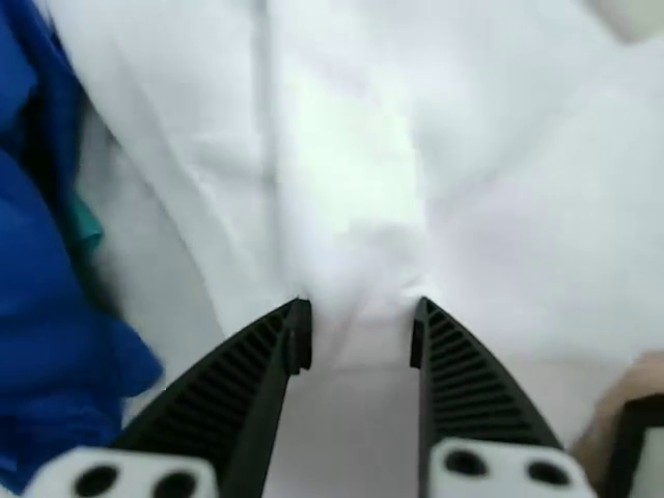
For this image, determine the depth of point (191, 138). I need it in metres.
around 0.145 metres
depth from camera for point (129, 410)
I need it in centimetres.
around 19.3 centimetres
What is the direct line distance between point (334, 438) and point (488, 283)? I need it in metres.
around 0.080 metres
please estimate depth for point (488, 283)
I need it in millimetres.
around 130 millimetres
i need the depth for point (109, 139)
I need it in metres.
around 0.157 metres
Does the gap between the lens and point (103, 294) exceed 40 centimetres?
nope
